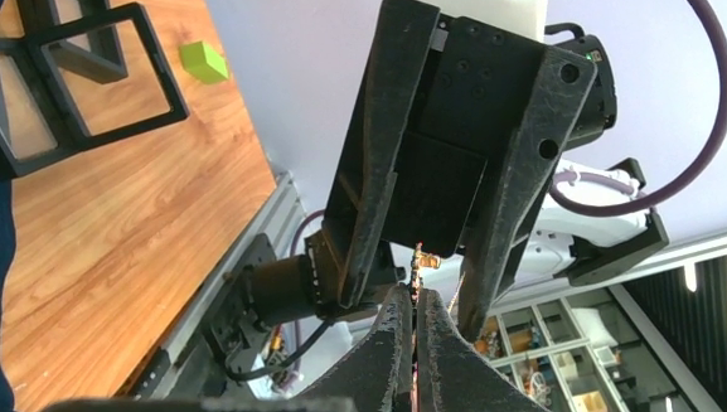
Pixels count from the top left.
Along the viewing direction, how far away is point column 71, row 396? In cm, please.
30.0 centimetres
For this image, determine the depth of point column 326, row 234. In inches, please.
9.2 inches
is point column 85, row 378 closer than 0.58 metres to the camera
yes
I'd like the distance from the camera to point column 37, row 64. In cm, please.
34.1 centimetres
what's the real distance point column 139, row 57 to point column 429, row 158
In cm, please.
34.8 centimetres
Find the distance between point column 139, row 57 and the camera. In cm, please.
48.6 centimetres
